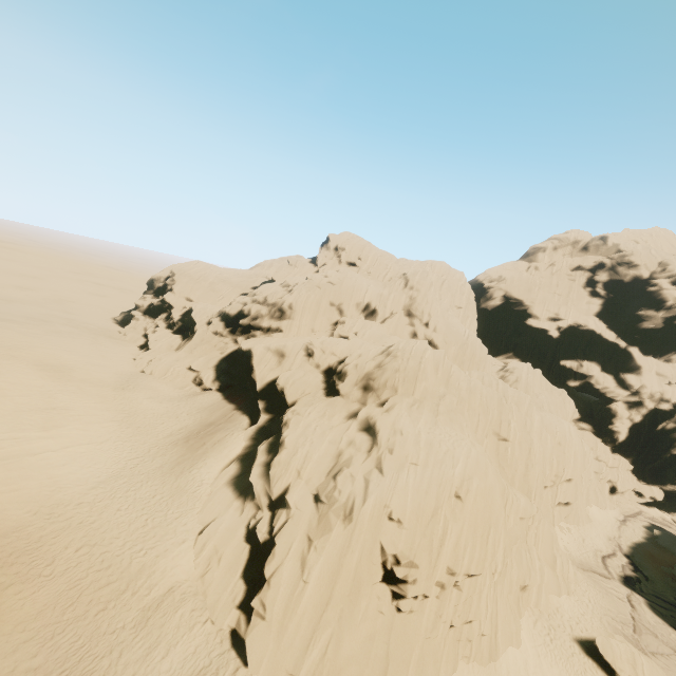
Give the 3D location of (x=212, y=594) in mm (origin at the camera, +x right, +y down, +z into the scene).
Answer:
(-6168, 12622, 16656)

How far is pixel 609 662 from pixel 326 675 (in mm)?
20180

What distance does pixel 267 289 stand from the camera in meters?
48.1

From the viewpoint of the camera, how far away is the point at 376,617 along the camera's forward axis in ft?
54.5

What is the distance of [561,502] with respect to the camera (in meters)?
36.7

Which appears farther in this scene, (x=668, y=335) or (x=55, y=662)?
(x=668, y=335)

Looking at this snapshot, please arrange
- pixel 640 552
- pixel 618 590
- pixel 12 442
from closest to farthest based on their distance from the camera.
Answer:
pixel 12 442 → pixel 618 590 → pixel 640 552

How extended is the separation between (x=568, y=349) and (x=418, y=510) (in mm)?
51133

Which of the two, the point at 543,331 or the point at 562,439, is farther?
the point at 543,331

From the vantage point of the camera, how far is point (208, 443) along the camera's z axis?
90.5ft

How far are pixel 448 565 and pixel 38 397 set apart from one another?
3202 centimetres

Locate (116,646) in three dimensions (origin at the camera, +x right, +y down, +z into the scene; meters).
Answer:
(-9.18, 12.82, 14.02)

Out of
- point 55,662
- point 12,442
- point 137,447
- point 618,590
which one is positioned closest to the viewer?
point 55,662

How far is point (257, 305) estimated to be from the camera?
46.1 meters

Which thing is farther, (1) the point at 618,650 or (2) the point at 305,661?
(1) the point at 618,650

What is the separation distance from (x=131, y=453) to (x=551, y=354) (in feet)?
199

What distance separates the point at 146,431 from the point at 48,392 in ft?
28.2

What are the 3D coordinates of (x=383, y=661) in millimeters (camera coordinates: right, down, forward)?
(2094, 14756, 15406)

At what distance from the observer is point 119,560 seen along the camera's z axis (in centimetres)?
1736

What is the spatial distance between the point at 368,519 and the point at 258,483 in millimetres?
7680

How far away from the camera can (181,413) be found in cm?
3366

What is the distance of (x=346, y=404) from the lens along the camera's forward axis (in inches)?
1067

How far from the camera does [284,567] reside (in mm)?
16375
